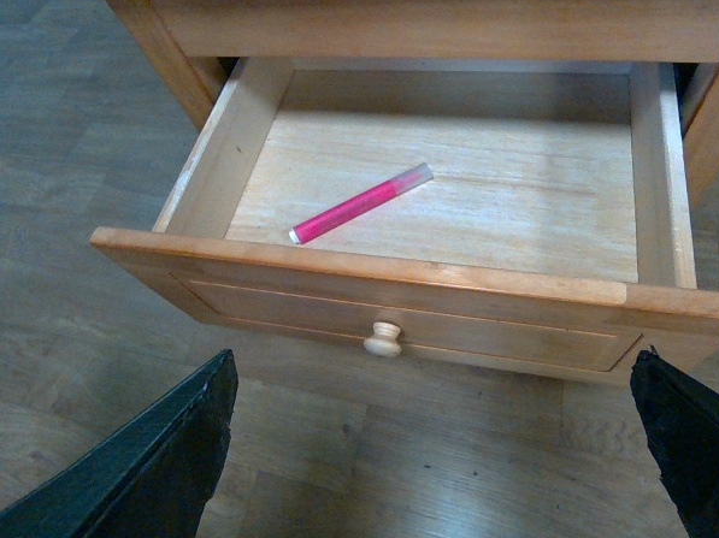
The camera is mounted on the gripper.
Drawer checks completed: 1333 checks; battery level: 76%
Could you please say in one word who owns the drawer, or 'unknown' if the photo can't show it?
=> Unknown
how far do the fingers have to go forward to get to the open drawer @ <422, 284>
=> Estimated 13.6 cm.
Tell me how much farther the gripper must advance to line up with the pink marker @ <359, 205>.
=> 29.1 cm more.
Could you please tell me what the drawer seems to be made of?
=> Light brown wood
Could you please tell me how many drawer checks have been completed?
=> 1333 drawer checks have been completed.
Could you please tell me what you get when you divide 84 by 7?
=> Twelve
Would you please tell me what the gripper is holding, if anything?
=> Nothing
